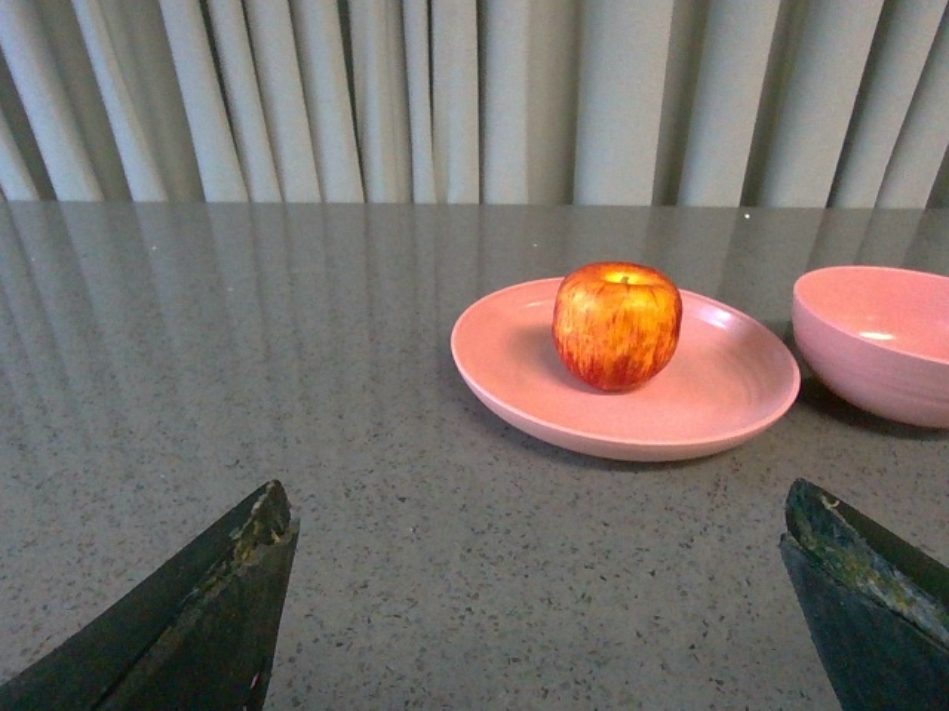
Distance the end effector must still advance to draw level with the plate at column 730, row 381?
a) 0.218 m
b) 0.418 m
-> a
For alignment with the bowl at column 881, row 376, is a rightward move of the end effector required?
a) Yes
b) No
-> a
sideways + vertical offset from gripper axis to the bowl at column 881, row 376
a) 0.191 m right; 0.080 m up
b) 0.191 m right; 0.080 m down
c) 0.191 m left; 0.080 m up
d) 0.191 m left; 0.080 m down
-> b
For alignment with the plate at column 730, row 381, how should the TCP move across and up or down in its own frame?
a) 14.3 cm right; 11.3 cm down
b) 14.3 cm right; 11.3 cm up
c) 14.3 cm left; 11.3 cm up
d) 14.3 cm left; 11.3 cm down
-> a
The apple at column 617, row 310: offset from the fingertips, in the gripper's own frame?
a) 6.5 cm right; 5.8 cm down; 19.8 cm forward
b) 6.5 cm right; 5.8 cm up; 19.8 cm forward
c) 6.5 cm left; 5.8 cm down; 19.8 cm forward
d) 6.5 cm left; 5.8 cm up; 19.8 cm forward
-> a
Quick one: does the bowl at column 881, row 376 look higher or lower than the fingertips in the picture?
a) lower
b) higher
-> b
